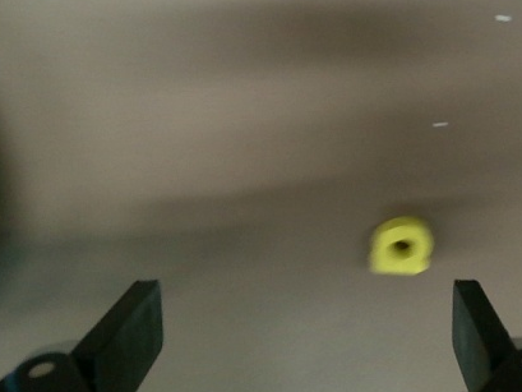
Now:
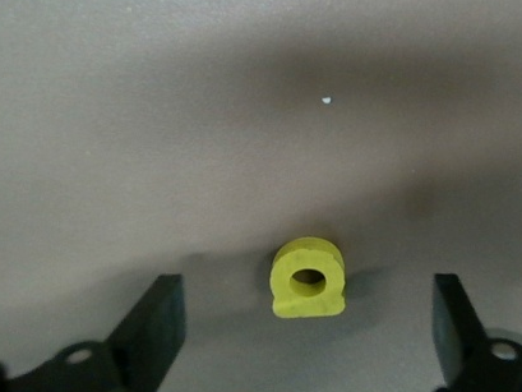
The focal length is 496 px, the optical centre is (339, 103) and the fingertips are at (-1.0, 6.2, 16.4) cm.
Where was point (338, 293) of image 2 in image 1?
[422, 258]
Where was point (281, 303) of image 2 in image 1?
[377, 263]
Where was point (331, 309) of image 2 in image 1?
[415, 269]
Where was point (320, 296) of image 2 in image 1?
[408, 260]
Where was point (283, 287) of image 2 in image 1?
[380, 252]
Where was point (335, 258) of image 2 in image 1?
[422, 235]
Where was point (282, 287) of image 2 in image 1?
[380, 252]
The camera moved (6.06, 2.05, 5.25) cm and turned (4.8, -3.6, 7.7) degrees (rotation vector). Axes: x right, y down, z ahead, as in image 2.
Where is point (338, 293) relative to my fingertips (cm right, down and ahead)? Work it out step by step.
Match in image 1: (422, 258)
Lens distortion: small
Without the rotation = (422, 258) rotated by (-4.8, 3.6, -7.7) degrees = (481, 292)
Disparity in x = 481 − 338 = 143 px
Pixels from centre = 481 − 339 = 142 px
Depth = (focal length × move right − pixels from centre × move ahead) ÷ disparity = (496 × 6.06 − 142 × 5.25) ÷ 143 = (3005.76 − 745.5) ÷ 143 = 2260.26 ÷ 143 = 15.8 cm
Right of the camera = (x − centre x) × depth ÷ focal length = (338 − 339) × 15.8 ÷ 496 = 0.0 cm
Down from the camera = (y − centre y) × depth ÷ focal length = (293 − 103) × 15.8 ÷ 496 = 6.1 cm
Offset = (right, down, depth) − fingertips = (0.0, 6.1, 15.8) − (-1.0, 6.2, 16.4) = (1.0, -0.1, -0.6) cm
Between the fingers? yes
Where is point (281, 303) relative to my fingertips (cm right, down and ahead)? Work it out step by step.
Match in image 1: (377, 263)
Lens distortion: small
Without the rotation = (377, 263) rotated by (-4.8, 3.6, -7.7) degrees = (435, 303)
Disparity in x = 435 − 281 = 154 px
Pixels from centre = 435 − 339 = 96 px
Depth = (focal length × move right − pixels from centre × move ahead) ÷ disparity = (496 × 6.06 − 96 × 5.25) ÷ 154 = (3005.76 − 504) ÷ 154 = 2501.76 ÷ 154 = 16.2 cm
Right of the camera = (x − centre x) × depth ÷ focal length = (281 − 339) × 16.2 ÷ 496 = -1.9 cm
Down from the camera = (y − centre y) × depth ÷ focal length = (303 − 103) × 16.2 ÷ 496 = 6.5 cm
Offset = (right, down, depth) − fingertips = (-1.9, 6.5, 16.2) − (-1.0, 6.2, 16.4) = (-0.9, 0.3, -0.2) cm
Between the fingers? yes
